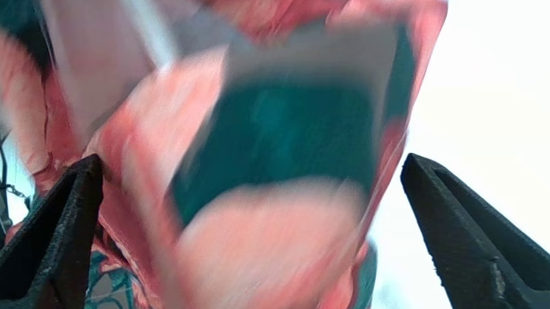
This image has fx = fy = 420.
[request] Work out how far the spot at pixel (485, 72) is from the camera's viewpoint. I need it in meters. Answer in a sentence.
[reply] Relative to the camera, the spot at pixel (485, 72) sits at a depth of 0.418 m.
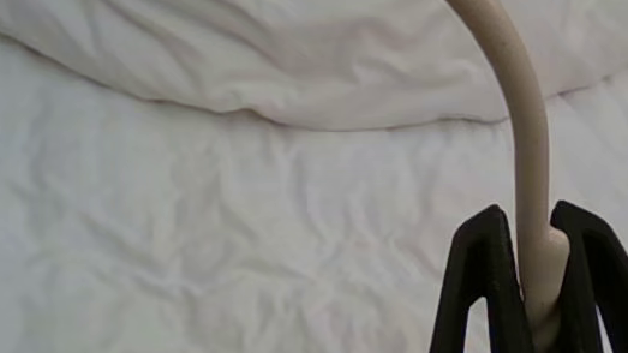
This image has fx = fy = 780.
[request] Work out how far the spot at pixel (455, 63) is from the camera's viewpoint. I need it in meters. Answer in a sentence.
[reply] Relative to the camera, the spot at pixel (455, 63) sits at a depth of 0.890 m.
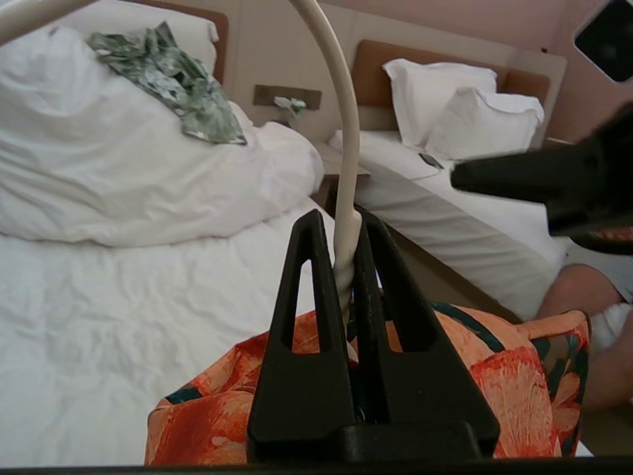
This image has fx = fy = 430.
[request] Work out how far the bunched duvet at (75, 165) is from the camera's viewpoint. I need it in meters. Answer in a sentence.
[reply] Relative to the camera, the bunched duvet at (75, 165) sits at a depth of 0.818 m.
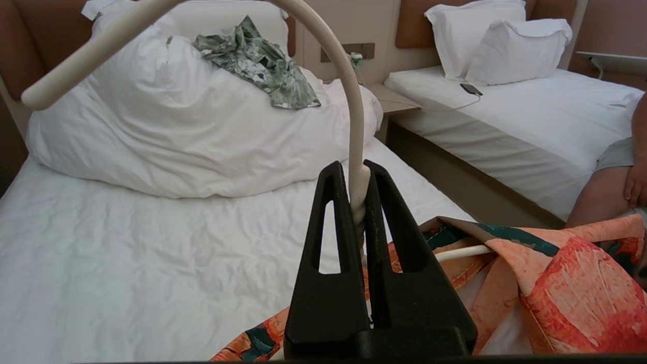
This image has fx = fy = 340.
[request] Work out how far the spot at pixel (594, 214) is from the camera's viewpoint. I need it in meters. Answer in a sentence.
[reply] Relative to the camera, the spot at pixel (594, 214) sits at a depth of 1.053 m.
